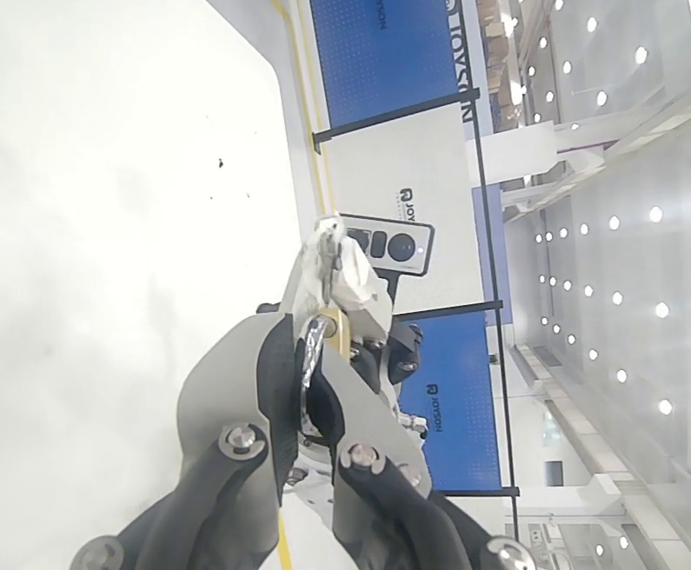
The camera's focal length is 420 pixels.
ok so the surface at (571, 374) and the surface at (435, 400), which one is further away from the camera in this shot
the surface at (571, 374)

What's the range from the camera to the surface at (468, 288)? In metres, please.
3.17 metres

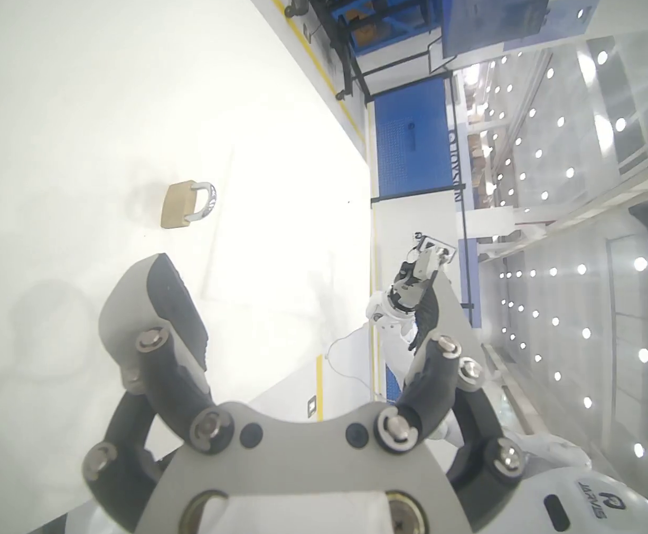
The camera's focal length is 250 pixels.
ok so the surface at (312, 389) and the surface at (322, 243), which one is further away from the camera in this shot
the surface at (312, 389)

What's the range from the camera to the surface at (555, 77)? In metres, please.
3.80 metres

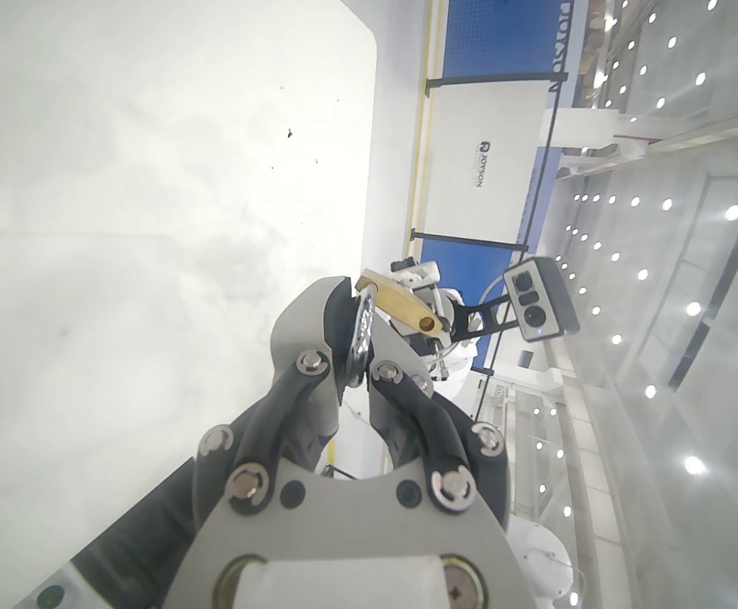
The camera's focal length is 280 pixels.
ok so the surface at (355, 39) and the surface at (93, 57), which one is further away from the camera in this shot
the surface at (355, 39)

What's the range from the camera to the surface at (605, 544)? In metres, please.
3.32 metres

